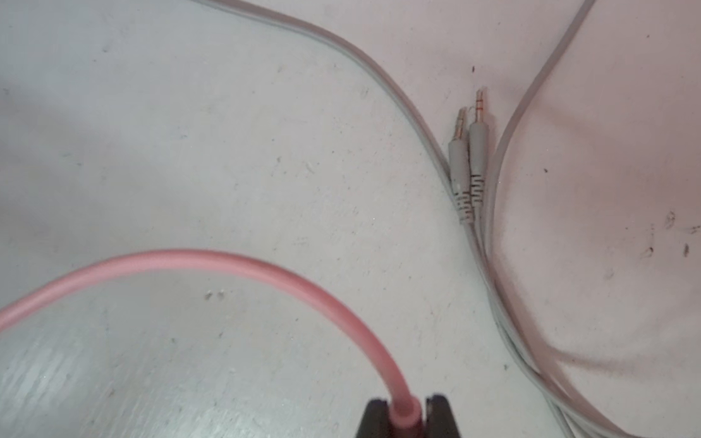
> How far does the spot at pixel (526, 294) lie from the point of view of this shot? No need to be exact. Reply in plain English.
0.18 meters, roughly.
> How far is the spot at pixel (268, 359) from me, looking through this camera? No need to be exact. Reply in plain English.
It's roughly 0.20 meters from the lens.
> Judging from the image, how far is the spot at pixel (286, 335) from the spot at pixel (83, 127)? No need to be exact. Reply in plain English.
Roughly 0.12 meters in a straight line.
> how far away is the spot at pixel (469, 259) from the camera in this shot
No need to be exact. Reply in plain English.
Roughly 0.19 meters.
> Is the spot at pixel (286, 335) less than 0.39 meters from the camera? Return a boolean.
true
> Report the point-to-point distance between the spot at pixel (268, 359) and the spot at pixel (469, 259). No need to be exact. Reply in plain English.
Just about 0.10 meters.
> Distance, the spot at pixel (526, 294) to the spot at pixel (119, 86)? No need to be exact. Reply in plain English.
Somewhere around 0.20 meters.
